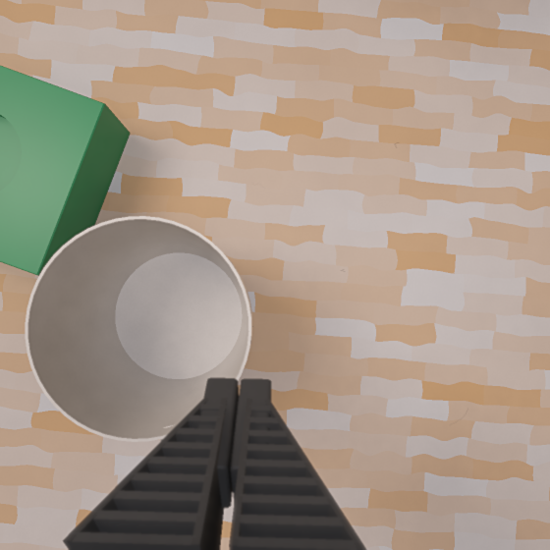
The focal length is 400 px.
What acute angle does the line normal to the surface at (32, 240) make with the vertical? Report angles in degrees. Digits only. 0
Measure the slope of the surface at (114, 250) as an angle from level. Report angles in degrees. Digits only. 85
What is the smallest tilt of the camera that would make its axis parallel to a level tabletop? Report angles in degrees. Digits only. 87
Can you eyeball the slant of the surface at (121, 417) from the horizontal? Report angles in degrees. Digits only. 89
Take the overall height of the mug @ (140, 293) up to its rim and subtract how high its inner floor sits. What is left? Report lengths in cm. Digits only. 6
